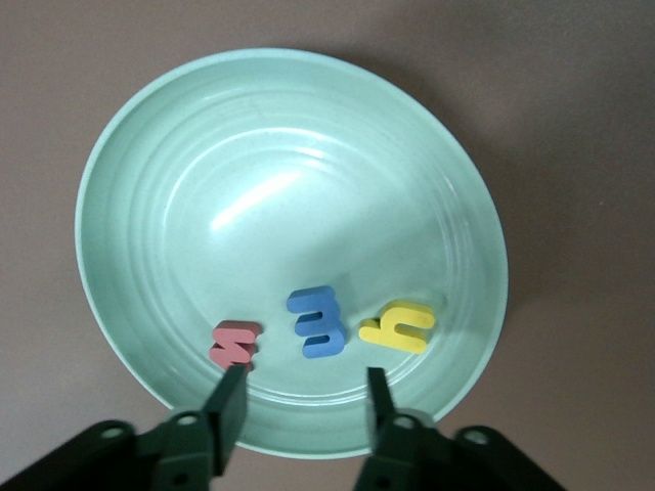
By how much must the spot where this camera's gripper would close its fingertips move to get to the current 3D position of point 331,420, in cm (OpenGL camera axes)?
(1.1, -3.2, -5.3)

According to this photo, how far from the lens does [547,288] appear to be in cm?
18.5

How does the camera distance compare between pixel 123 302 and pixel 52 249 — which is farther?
pixel 52 249

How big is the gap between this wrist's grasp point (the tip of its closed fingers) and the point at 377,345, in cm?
5.4

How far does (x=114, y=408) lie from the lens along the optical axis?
0.873 ft

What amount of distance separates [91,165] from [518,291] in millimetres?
203

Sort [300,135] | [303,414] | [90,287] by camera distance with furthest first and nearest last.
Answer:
[303,414] → [90,287] → [300,135]

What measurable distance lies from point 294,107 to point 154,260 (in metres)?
0.109

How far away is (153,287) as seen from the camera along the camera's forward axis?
21.1 cm

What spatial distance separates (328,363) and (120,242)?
124 millimetres

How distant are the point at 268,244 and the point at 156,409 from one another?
150 mm

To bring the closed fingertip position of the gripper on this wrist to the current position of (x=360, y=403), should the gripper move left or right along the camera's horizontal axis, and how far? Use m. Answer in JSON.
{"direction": "right", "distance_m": 0.027}

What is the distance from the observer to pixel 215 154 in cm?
18.4

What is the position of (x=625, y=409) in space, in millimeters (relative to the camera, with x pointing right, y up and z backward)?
(149, -81, -199)

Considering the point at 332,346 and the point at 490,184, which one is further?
the point at 332,346

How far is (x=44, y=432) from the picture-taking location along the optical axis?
0.287m

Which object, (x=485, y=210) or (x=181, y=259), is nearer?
(x=485, y=210)

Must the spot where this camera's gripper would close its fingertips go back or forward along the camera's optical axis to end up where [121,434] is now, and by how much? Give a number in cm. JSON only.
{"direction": "back", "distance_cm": 5.8}

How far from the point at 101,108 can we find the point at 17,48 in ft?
0.154

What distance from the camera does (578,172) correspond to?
0.542 ft

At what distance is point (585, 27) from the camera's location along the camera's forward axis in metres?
0.148

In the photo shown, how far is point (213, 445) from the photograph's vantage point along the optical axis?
0.370ft

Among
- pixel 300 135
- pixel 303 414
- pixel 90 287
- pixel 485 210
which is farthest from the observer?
pixel 303 414

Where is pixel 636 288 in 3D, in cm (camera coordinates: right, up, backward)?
(13.8, -1.8, -17.8)

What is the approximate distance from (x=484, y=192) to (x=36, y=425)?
339mm

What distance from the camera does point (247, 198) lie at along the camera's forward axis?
190 millimetres

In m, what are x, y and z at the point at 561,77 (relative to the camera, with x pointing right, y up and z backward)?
(0.091, 0.068, -0.155)
